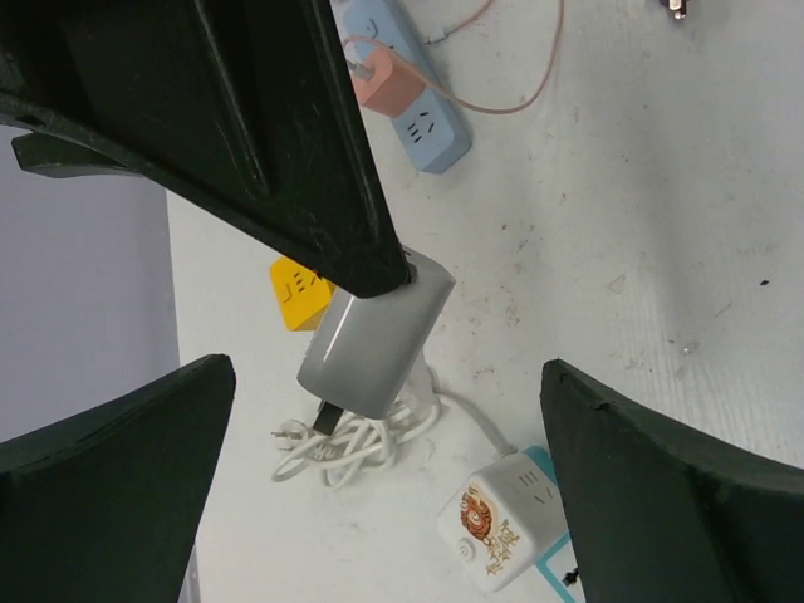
Toward the light blue power strip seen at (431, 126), the white adapter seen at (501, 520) must move in the image in this vertical direction: up.
In the image, the sideways direction toward the white adapter for the gripper is right.
Compared with the light blue power strip, the jaws are further to the left in the image.
